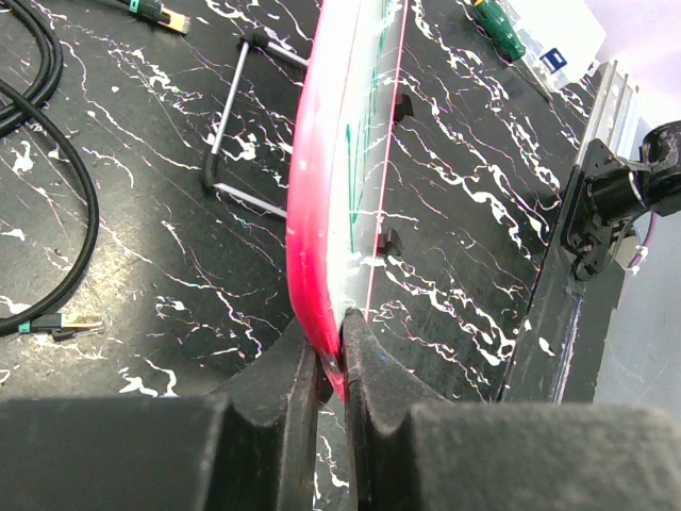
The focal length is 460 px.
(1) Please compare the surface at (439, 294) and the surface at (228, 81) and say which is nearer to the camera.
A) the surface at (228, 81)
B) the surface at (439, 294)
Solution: A)
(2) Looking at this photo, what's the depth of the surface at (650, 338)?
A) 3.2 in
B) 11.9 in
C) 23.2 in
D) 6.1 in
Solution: C)
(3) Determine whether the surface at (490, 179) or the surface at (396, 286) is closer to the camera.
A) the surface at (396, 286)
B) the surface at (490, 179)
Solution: A)
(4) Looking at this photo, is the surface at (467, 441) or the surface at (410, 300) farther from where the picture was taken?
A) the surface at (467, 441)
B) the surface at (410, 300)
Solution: B)
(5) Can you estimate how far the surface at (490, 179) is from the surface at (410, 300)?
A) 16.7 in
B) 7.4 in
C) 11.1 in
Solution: B)
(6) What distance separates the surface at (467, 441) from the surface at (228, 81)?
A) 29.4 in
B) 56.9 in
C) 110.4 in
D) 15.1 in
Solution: D)
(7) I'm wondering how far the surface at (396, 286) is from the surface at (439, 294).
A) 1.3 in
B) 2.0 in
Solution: B)
